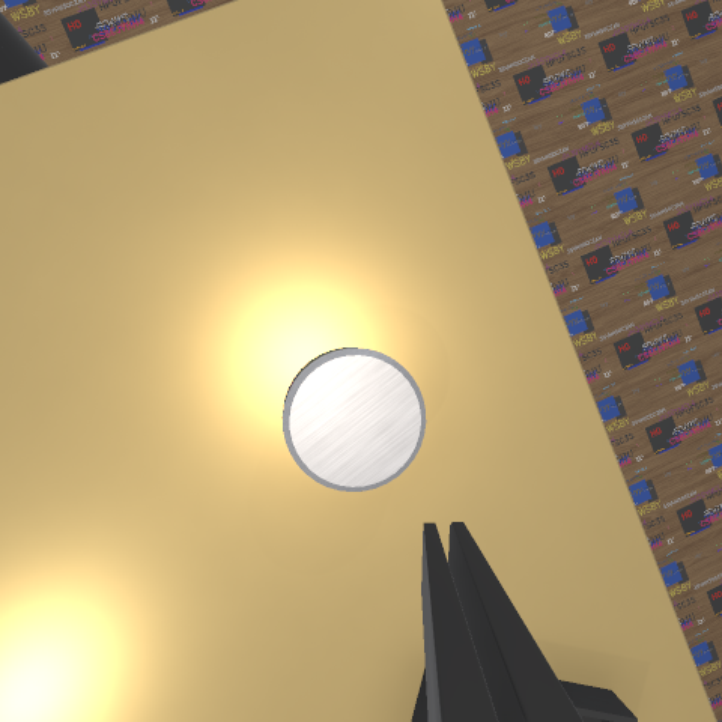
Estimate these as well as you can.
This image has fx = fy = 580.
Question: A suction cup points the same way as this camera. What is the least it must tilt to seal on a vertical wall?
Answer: 83°

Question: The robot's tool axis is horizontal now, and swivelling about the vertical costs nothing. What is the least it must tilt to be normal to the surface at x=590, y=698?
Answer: 0°

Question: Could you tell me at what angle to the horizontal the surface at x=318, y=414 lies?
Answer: 0°

